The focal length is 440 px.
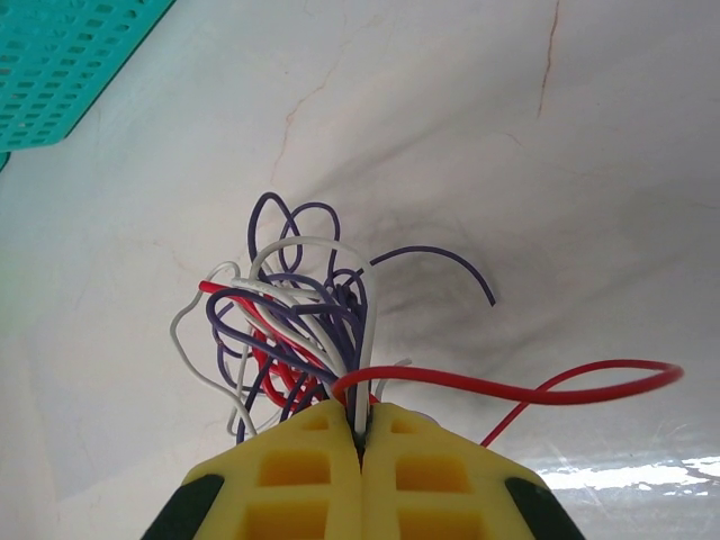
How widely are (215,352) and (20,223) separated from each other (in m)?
0.254

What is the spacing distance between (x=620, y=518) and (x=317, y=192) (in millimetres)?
153

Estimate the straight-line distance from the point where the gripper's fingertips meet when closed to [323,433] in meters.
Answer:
0.020

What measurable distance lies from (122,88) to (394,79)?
0.609 ft

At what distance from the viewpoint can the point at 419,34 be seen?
15.3 cm

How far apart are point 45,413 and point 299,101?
14.09 inches

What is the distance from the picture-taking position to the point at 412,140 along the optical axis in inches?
6.23

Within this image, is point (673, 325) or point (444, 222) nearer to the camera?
point (673, 325)

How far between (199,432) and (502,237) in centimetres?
19.9

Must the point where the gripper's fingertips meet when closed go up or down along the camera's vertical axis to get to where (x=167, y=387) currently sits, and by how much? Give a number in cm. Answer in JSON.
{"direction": "down", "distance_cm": 3.6}

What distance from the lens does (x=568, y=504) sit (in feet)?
0.458

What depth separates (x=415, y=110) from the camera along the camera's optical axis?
0.156 meters

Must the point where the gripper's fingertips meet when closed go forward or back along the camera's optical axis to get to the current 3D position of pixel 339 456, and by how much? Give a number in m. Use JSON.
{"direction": "back", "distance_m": 0.025}

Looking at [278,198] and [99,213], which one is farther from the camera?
[99,213]

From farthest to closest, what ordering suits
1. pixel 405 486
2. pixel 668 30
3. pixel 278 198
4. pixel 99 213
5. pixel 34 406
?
1. pixel 34 406
2. pixel 99 213
3. pixel 278 198
4. pixel 668 30
5. pixel 405 486

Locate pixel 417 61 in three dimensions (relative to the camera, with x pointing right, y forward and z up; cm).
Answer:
(2.1, 15.4, 7.3)

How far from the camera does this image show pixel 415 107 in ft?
0.513

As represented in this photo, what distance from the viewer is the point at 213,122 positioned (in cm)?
21.7

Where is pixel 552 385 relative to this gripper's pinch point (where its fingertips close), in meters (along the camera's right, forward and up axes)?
(0.060, 0.045, -0.003)

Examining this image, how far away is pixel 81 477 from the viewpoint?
13.49 inches

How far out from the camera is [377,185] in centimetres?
16.8

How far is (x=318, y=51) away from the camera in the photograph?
6.99 inches

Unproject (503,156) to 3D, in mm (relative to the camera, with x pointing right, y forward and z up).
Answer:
(47, 141, 36)

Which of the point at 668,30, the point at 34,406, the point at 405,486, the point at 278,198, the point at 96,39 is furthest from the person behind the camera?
the point at 34,406

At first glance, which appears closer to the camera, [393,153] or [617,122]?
[617,122]

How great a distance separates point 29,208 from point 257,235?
0.850 feet

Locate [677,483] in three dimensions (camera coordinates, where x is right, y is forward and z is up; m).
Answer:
(0.090, 0.123, -0.060)
